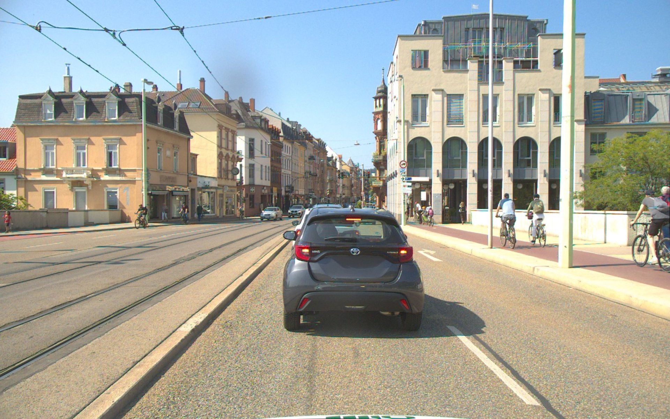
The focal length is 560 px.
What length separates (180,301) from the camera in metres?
8.59

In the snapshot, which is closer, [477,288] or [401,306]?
[401,306]

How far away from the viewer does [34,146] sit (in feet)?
159

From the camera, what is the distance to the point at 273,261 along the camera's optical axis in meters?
15.7

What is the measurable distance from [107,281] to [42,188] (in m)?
43.0

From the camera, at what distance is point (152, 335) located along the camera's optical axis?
6.29m

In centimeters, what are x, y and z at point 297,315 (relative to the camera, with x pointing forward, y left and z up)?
(677, 51, -125)

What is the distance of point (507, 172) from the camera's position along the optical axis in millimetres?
45391

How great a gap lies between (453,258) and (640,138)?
26845 millimetres

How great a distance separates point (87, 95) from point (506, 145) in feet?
120

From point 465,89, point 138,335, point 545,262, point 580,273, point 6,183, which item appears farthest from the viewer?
point 6,183

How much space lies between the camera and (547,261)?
14337mm

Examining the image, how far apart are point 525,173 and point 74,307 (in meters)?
42.2

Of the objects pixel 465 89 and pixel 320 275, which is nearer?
pixel 320 275

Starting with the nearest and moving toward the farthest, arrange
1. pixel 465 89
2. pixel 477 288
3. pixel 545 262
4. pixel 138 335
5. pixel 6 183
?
pixel 138 335, pixel 477 288, pixel 545 262, pixel 465 89, pixel 6 183

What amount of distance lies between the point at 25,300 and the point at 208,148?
197 feet

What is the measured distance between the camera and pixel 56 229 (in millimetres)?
36830

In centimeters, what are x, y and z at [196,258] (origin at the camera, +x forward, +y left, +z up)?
(1574, 401, -141)

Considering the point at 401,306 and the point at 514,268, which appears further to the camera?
the point at 514,268

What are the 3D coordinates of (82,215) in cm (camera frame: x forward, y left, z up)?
(4083, 1871, -67)

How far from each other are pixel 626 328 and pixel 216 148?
63174 millimetres

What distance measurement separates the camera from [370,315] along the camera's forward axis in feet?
26.1

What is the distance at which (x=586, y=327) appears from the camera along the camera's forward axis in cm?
746
